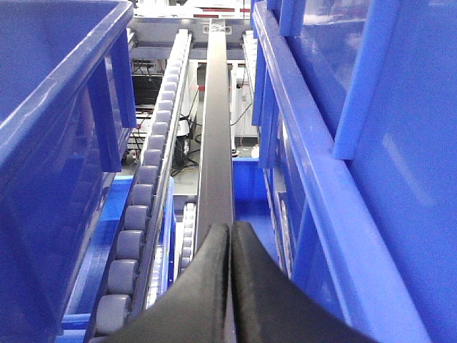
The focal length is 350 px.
How deep is the steel rail relative to the fingertips, in the gripper's pointing direction (mm)?
=> 333 millimeters
Checking alignment with the steel rail: does the arm go left or right?
=> left
Distance the end effector must still advance to draw even with the roller track (mm)?
=> 236 millimeters
For alignment with the roller track, what lateral step should the arm take (mm)?
=> 96 millimeters to the left
